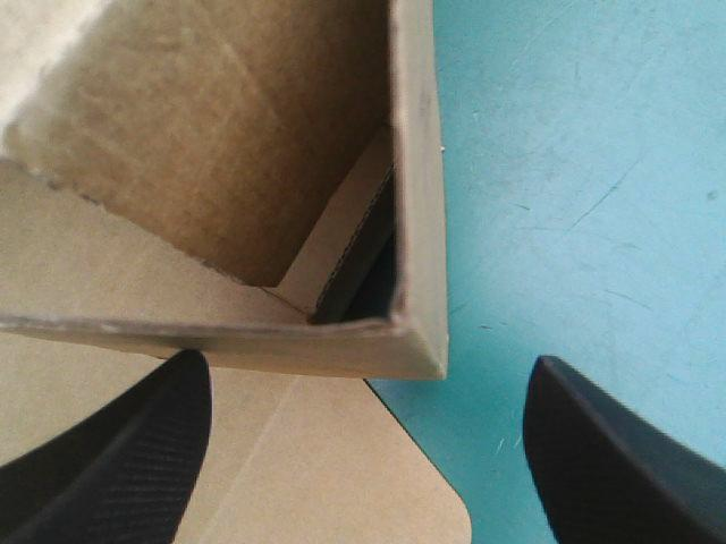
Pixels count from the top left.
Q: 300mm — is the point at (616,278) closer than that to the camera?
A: yes
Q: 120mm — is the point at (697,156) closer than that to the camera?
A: no
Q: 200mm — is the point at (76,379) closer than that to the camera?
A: no
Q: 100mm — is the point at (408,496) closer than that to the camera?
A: no
